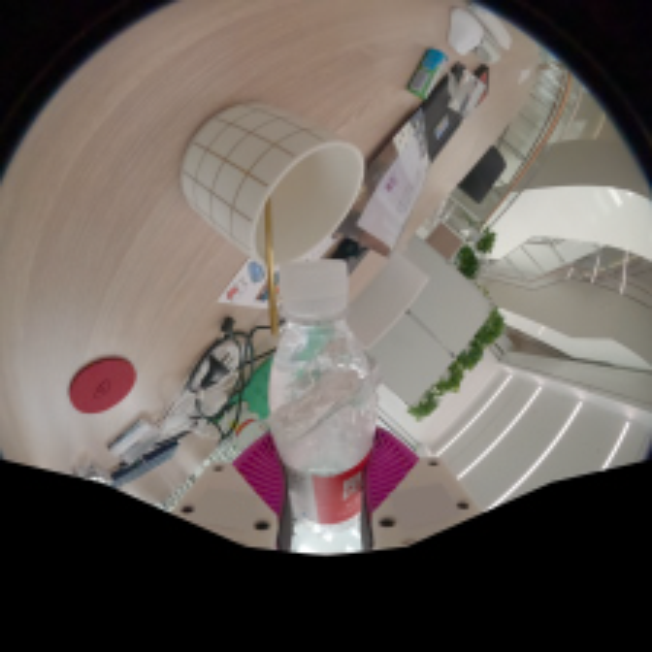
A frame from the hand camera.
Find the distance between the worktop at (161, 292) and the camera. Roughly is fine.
174 mm
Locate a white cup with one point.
(254, 167)
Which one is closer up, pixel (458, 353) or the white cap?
The white cap
